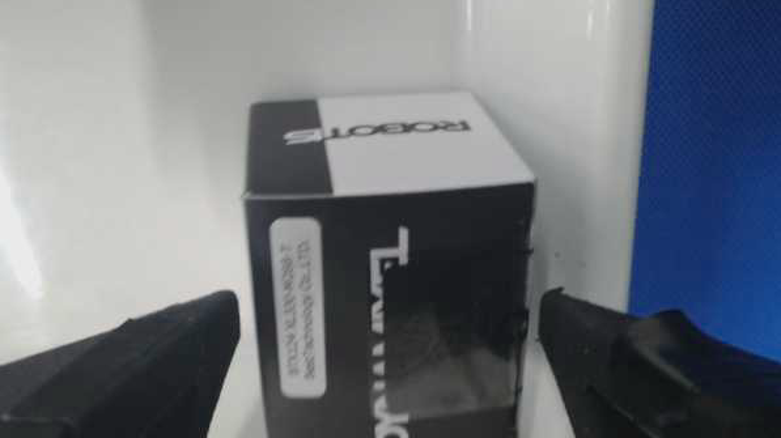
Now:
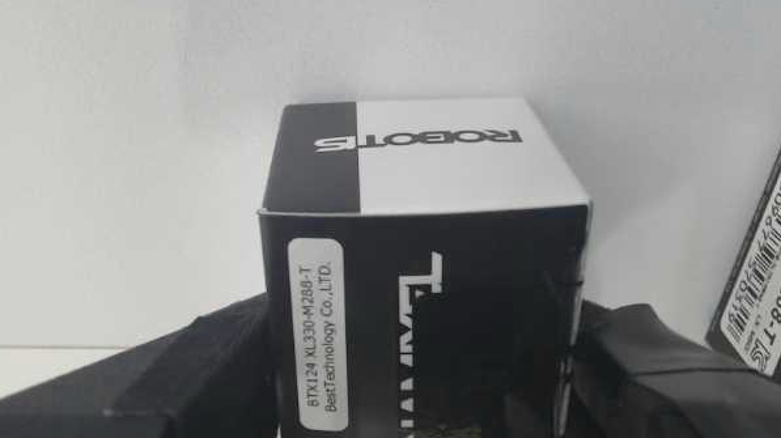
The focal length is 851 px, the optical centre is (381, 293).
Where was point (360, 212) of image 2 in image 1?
moved
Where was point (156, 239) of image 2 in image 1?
out of view
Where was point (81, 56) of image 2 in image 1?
out of view
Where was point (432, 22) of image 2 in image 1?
out of view
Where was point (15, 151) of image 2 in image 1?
out of view
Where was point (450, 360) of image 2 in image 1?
moved
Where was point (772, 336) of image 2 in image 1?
out of view
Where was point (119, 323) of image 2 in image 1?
out of view
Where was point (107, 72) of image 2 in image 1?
out of view
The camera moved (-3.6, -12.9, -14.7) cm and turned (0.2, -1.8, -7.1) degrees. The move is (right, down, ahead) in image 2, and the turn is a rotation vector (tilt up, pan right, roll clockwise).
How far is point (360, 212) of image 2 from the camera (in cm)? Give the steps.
Match in image 1: it moved, so can't triangulate
Depth by eye ≈ 11.7 cm
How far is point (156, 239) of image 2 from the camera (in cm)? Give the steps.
Match in image 1: out of view, so can't triangulate
Depth by eye ≈ 18.0 cm
